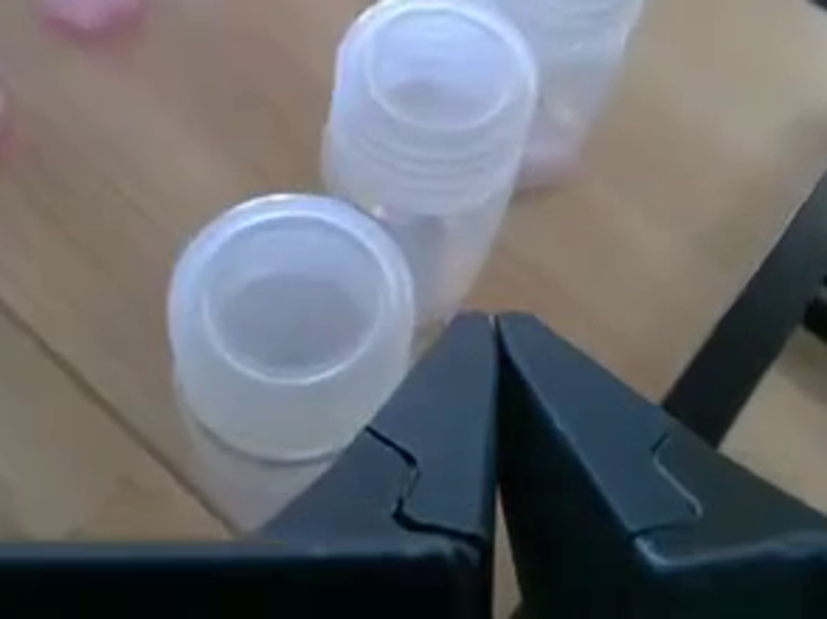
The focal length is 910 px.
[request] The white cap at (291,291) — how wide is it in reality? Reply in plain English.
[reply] I'd put it at 3.4 cm.
